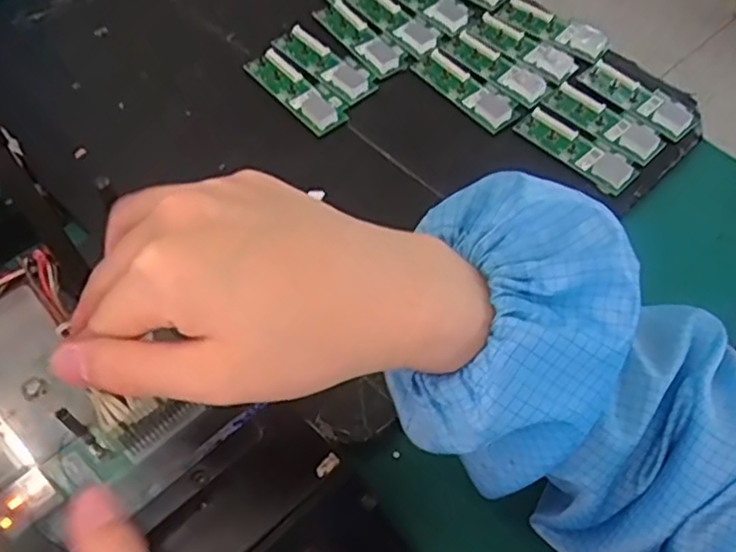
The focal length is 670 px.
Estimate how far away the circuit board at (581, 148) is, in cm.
53.0
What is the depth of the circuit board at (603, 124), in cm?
54.0
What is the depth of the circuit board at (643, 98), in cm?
54.8
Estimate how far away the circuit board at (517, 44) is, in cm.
57.7
